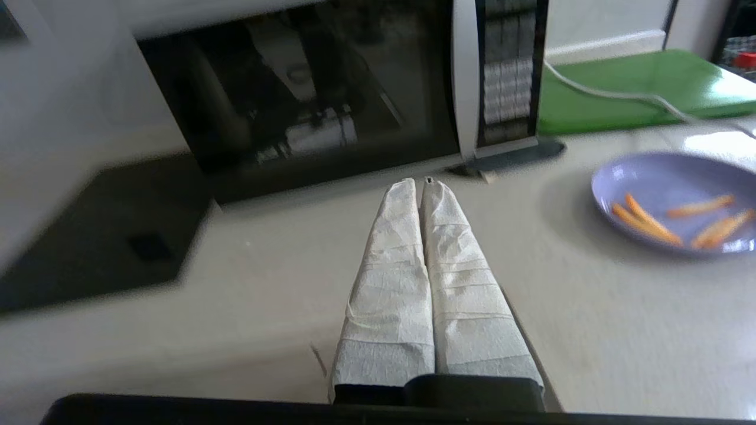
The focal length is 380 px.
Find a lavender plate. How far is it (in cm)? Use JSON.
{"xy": [670, 180], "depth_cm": 49.5}
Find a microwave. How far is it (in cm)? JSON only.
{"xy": [323, 92], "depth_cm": 47.7}
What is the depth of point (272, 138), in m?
0.505
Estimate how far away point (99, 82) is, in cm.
81.5
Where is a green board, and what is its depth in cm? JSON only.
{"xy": [707, 92], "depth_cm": 62.3}
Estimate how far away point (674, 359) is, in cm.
31.9
